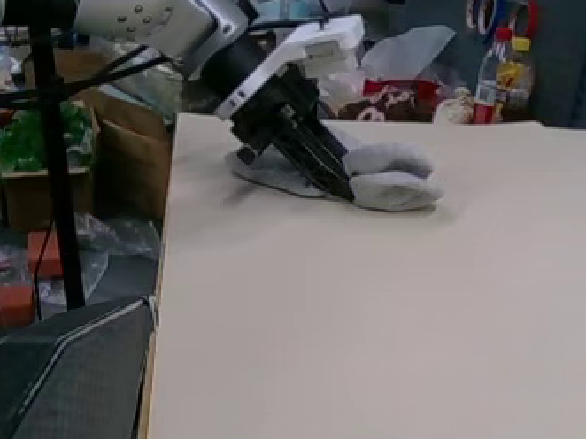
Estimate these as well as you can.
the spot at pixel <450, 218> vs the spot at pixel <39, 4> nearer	spot at pixel <39, 4>
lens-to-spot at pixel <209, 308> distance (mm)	370
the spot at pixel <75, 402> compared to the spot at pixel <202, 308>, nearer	spot at pixel <75, 402>
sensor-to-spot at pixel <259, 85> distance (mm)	478
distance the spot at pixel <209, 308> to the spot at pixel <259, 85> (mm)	175
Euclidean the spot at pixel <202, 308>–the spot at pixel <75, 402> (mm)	297
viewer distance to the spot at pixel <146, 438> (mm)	274
